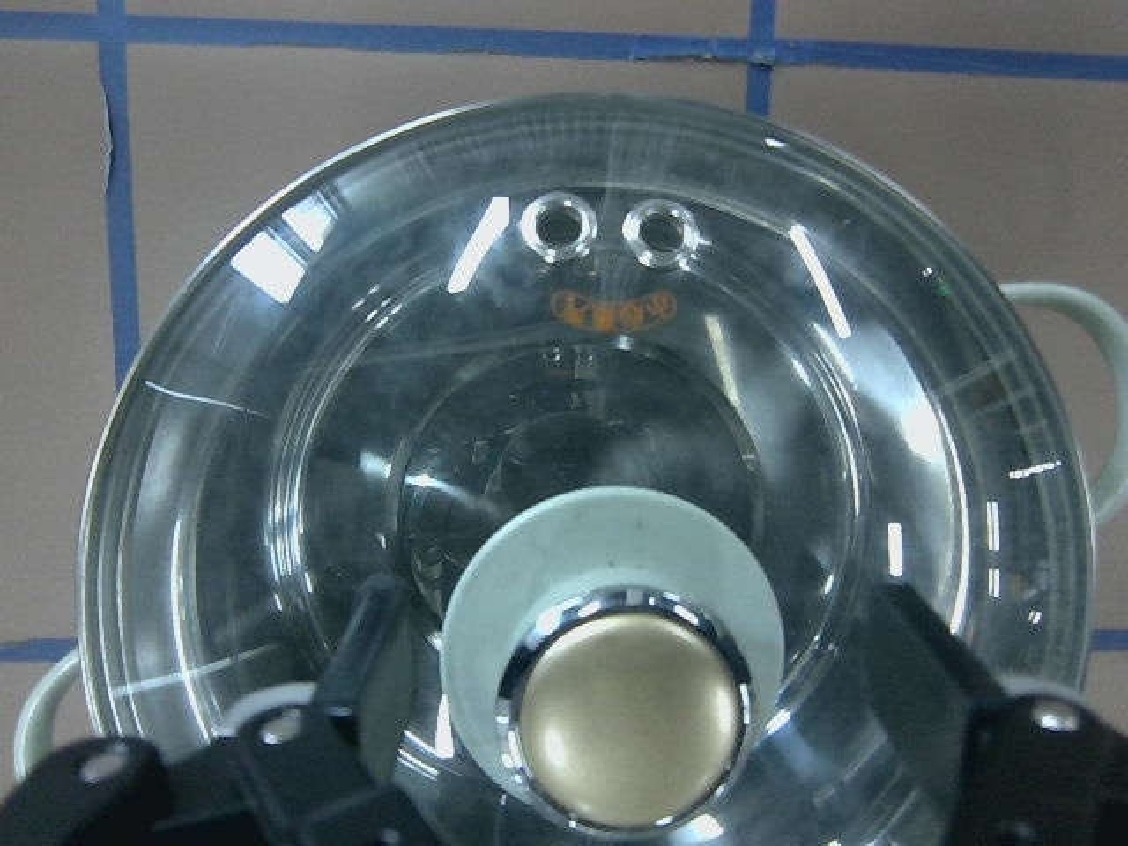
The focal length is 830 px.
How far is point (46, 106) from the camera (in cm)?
30.1
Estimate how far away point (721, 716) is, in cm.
13.7
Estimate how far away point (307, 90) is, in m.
0.306
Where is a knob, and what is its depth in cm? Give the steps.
Position in the image: (637, 709)
Opposite edges: (550, 798), (707, 641)
Span in the image = √((707 - 550)² + (798 - 641)²) = 222 px
True span ≈ 3.7 cm
Distance from the camera = focal length · true span / span in the image = 830 · 3.7 / 222 = 13.8 cm
